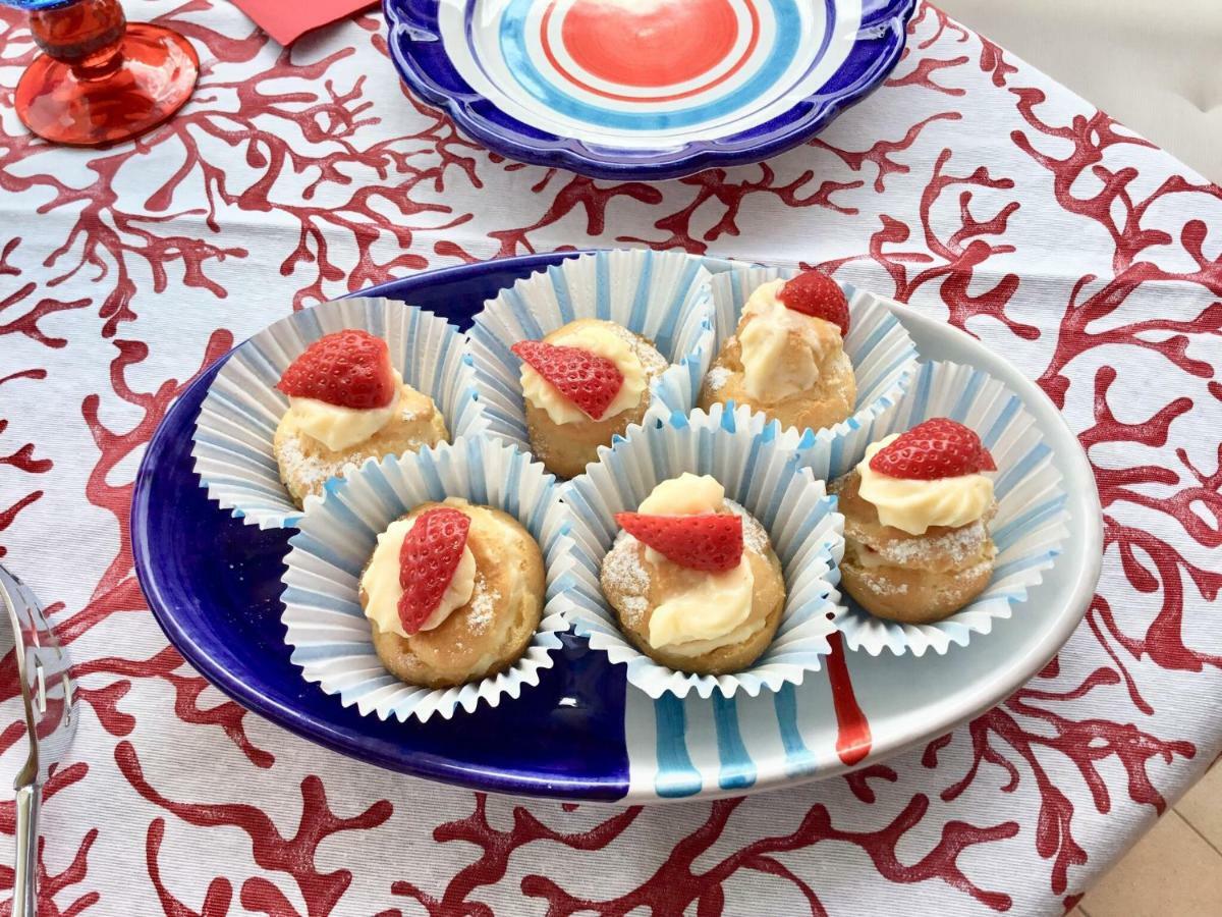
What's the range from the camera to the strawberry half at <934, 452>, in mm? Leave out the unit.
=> 438
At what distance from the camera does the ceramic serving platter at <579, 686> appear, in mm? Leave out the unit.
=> 448
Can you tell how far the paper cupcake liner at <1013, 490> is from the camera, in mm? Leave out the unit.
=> 463
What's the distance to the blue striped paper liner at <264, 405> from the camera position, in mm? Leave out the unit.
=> 496
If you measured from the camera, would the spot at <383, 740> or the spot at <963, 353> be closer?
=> spot at <383, 740>
